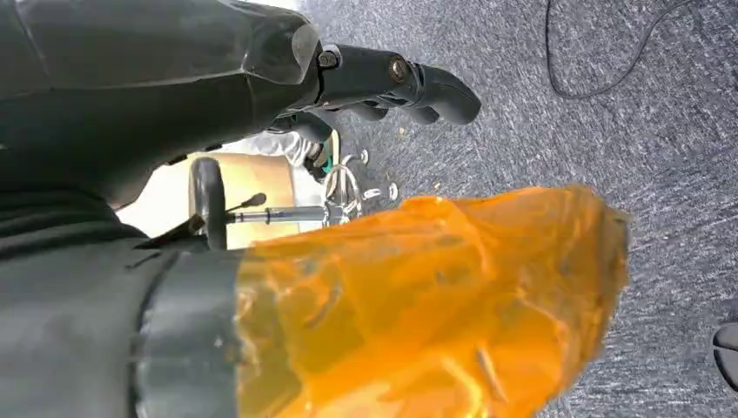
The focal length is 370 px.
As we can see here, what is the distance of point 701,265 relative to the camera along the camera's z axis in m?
0.401

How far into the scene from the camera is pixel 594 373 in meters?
0.501

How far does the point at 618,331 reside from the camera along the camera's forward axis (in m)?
0.475

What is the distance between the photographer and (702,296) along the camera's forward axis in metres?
0.401

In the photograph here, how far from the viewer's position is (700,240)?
401 mm

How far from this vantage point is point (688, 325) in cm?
41.1

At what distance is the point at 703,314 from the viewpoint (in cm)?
40.0

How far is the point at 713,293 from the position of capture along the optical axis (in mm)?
393

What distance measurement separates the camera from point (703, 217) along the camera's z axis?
0.397 m
